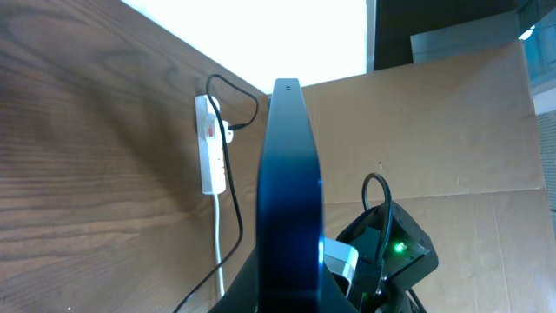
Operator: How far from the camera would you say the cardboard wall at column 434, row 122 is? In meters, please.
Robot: about 0.83 m
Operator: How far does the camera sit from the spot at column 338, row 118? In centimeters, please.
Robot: about 93 cm
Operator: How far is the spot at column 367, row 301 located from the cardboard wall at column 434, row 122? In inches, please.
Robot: about 29 in
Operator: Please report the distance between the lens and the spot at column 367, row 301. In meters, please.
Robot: about 0.26 m
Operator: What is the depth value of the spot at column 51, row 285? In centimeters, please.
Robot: about 29 cm
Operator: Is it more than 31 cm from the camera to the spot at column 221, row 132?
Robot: yes
